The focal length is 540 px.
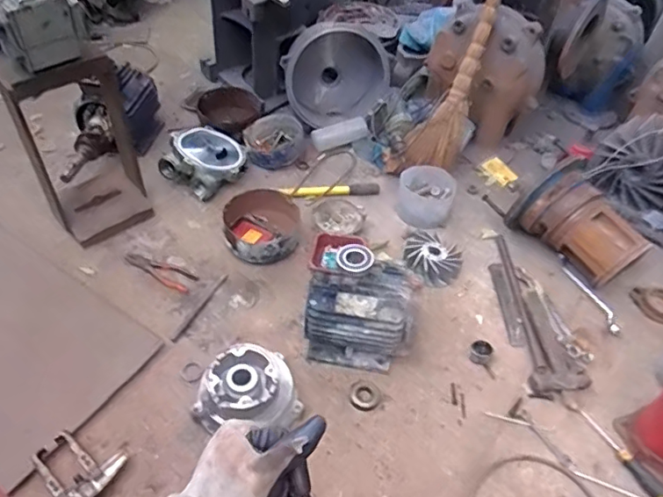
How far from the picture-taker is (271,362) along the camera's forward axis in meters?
1.04

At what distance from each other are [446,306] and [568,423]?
0.35 meters

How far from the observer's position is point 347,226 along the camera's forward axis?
1.44 meters

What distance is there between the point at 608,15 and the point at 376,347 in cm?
130.9

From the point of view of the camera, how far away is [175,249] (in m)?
1.39

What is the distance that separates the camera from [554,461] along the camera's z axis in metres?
1.06

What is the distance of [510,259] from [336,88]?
31.68 inches

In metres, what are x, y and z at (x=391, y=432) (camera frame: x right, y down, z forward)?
(0.117, 0.365, 1.077)

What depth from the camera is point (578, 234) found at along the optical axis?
130.7cm

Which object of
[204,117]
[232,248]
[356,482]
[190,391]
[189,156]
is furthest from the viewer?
[204,117]

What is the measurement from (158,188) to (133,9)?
1.02 m

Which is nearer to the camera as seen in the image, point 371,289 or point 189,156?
point 371,289

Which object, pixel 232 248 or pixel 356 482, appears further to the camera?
pixel 232 248

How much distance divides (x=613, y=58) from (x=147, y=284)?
1.60m

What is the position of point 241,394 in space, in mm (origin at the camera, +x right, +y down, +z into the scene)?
(-167, 272, 996)

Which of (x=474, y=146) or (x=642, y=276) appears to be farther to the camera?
(x=474, y=146)

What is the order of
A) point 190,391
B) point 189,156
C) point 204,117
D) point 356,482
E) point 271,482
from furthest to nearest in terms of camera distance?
point 204,117
point 189,156
point 190,391
point 356,482
point 271,482

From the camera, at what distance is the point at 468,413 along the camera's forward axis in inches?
43.88

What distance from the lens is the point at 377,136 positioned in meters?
1.65

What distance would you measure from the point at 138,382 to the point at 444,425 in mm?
634

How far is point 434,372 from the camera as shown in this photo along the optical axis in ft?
3.85

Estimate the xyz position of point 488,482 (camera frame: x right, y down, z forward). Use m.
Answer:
(0.288, 0.430, 1.006)

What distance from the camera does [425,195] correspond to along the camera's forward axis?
1476 millimetres
